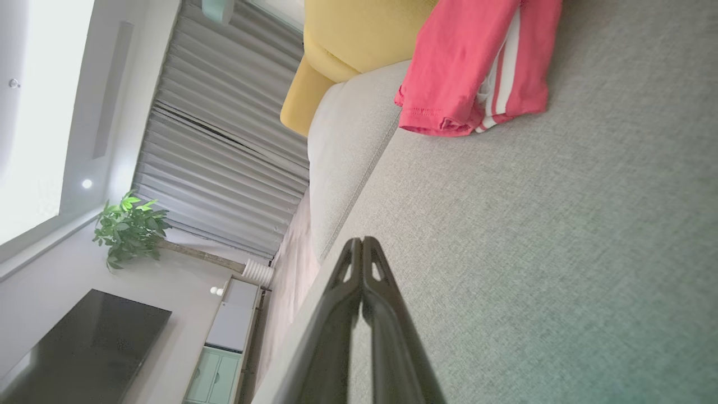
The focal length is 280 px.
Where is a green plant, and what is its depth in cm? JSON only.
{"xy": [130, 229], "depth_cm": 284.5}
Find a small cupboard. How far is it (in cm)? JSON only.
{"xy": [228, 322], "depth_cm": 251.1}
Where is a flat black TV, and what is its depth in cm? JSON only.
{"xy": [84, 341], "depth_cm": 201.4}
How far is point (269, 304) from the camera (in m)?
2.952
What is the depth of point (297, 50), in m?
3.132
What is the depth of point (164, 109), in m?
3.184
